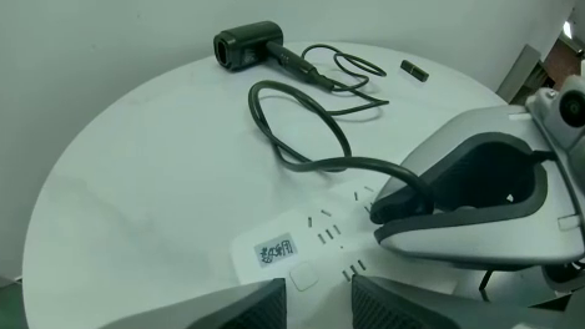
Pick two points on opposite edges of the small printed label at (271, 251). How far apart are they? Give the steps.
Actual span ≈ 2.6 cm
Edges: (257, 257), (293, 243)
Apparent span = √((293 - 257)² + (257 - 243)²) = 39 px
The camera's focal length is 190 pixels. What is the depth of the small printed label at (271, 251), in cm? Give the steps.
Depth = focal length × actual span / apparent span = 190 × 2.6 / 39 = 12.7 cm
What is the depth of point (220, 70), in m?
0.296
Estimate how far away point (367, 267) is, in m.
0.121
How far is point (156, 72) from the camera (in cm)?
31.0
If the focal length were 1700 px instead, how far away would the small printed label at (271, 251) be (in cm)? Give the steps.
Depth = focal length × actual span / apparent span = 1700 × 2.6 / 39 = 113.3 cm
